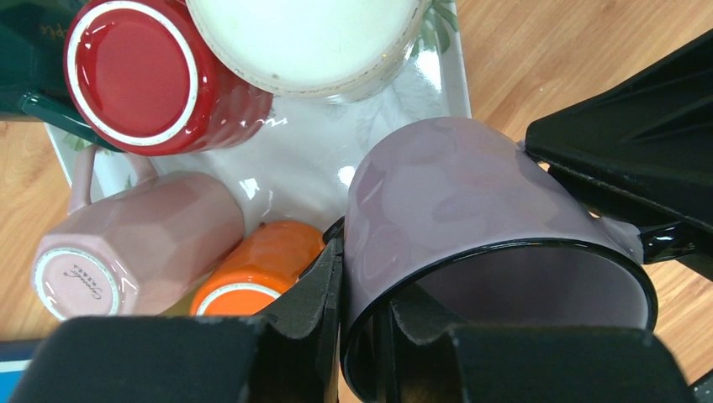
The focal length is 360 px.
Input: Please say if the pink mug at (124, 256) is on the left or right of the tool.
Output: left
Input: how much further forward from the jaw tips to the green mug at (35, 20)
Output: approximately 11.2 centimetres
Input: What lateral offset separates the purple mug at (467, 226) from the gripper's fingertips?
Output: right: 2.7 centimetres
Input: L/R offset to the red mug at (159, 96) from the tips?
Output: left: 10.2 centimetres
Input: Compared with the jaws, is the green mug at (35, 20) on the left or the right?
Output: left
Input: Along the tool's pointing axis, how far past the tip is the red mug at (159, 96)?
Output: approximately 7.7 centimetres
